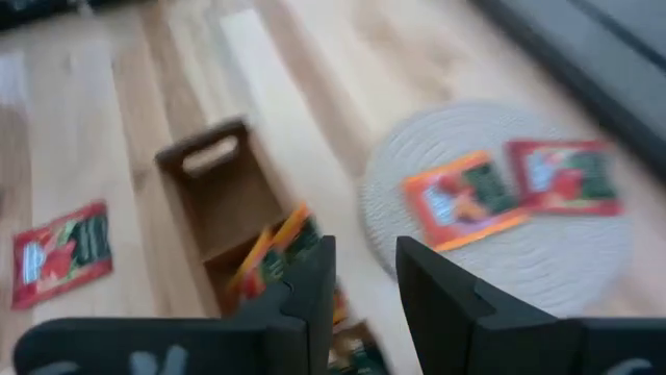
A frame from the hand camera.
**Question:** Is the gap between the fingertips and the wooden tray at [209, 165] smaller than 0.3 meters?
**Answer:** Yes

